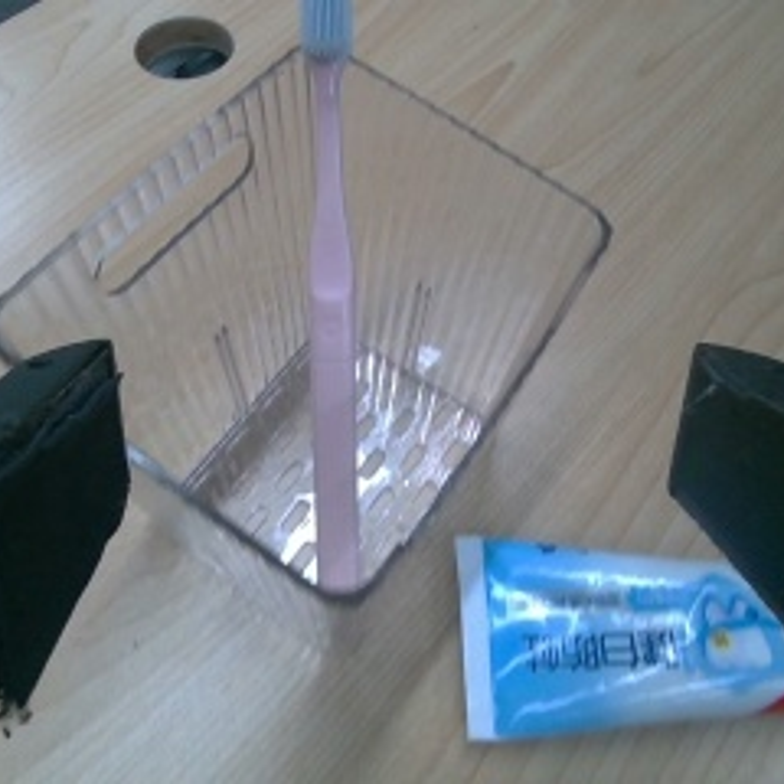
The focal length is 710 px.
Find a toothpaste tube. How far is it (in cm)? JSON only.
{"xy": [612, 641], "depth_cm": 20.3}
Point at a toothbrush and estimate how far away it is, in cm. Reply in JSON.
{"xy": [334, 272], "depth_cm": 18.1}
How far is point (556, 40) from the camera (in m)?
0.362
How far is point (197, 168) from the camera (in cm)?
16.8
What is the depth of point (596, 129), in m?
0.331
